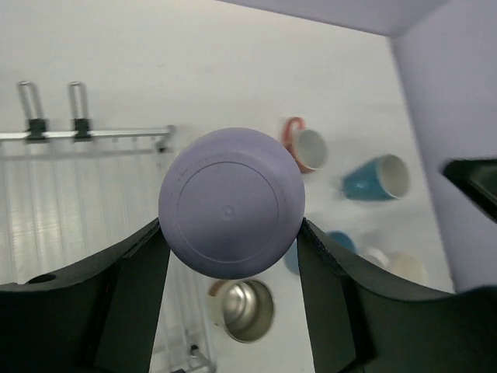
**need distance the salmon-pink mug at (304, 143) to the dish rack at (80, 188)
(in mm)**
~341 millimetres.

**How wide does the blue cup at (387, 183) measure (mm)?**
~75 millimetres.

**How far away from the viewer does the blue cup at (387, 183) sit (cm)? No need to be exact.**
~56 centimetres.

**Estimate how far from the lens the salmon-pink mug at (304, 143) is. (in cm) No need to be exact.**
~50 centimetres.

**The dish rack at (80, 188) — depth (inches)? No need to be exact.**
~16 inches.

